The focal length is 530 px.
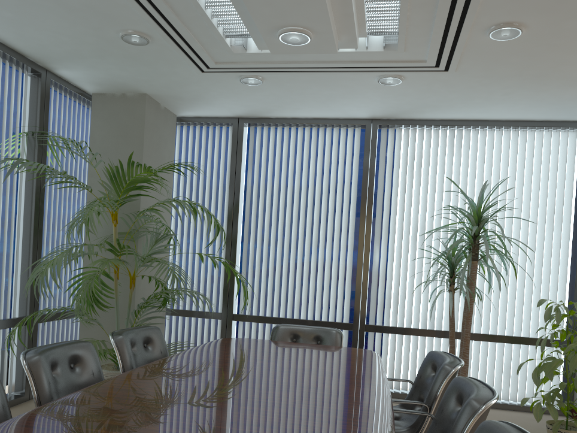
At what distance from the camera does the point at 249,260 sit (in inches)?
243

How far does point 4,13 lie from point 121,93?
1.72 m

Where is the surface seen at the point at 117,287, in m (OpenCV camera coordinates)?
(-1.43, 0.59, 4.36)

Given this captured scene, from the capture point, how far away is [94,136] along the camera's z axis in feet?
18.3

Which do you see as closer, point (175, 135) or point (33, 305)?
point (33, 305)

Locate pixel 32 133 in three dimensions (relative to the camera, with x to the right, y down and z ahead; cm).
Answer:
(-227, -73, 480)

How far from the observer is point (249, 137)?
20.7ft

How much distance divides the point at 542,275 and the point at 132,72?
4.58 metres

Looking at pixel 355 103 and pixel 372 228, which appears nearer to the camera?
pixel 355 103

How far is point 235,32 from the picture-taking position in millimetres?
4001

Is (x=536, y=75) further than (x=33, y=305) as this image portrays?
No

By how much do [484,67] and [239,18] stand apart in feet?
6.42

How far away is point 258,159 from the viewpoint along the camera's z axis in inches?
245

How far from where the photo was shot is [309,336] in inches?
182

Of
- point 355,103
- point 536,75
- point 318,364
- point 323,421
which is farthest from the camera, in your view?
point 355,103

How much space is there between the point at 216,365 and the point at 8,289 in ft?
8.13

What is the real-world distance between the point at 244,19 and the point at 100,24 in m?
1.16

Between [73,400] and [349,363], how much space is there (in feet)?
6.19

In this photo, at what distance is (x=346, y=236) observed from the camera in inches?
234

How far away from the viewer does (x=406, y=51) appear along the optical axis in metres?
4.09

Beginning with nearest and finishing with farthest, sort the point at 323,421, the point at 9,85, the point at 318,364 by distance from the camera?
the point at 323,421 → the point at 318,364 → the point at 9,85

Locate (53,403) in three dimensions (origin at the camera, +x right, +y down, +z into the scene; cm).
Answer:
(-101, 80, 220)

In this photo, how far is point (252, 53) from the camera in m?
4.28
